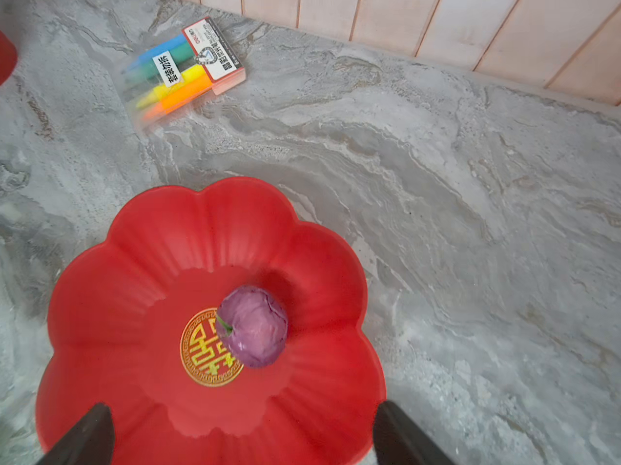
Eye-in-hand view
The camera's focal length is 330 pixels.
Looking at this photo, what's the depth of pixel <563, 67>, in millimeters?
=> roughly 378 mm
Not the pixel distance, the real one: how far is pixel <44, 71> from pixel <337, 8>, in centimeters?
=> roughly 37.4 cm
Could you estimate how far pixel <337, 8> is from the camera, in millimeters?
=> roughly 391 mm
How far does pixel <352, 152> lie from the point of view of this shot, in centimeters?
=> roughly 35.1 cm
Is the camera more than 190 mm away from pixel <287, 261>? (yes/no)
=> yes
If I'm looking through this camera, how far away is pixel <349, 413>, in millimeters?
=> roughly 236 mm
